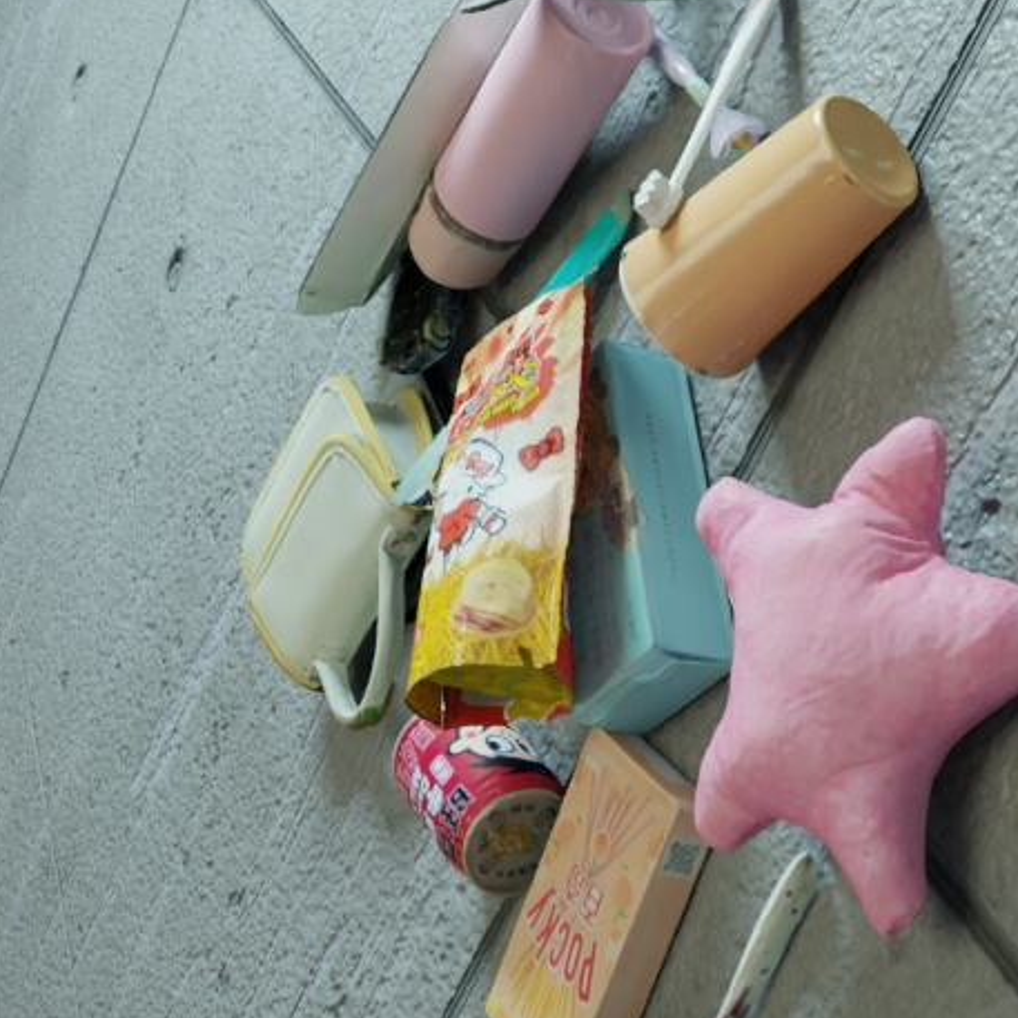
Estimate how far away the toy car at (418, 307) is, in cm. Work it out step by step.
Endpoints: (415, 261), (392, 373)
True span ~ 6.7 cm
Apparent span = sqrt((415 - 392)**2 + (373 - 261)**2) = 114 px
Focal length ~ 2040 px
Distance from the camera = focal length * true span / apparent span = 2040 * 6.7 / 114 = 119.9 cm
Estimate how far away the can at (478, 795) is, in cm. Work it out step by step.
Endpoints: (481, 723), (482, 891)
True span ~ 8.3 cm
Apparent span = sqrt((482 - 481)**2 + (891 - 723)**2) = 168 px
Distance from the camera = focal length * true span / apparent span = 2040 * 8.3 / 168 = 100.8 cm
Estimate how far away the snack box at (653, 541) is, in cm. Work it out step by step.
Endpoints: (648, 347), (648, 734)
True span ~ 18.2 cm
Apparent span = 734 - 347 = 387 px
Distance from the camera = focal length * true span / apparent span = 2040 * 18.2 / 387 = 95.9 cm
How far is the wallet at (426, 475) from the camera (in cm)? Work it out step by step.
Endpoints: (445, 362), (404, 588)
True span ~ 13.6 cm
Apparent span = sqrt((445 - 404)**2 + (588 - 362)**2) = 230 px
Distance from the camera = focal length * true span / apparent span = 2040 * 13.6 / 230 = 120.6 cm
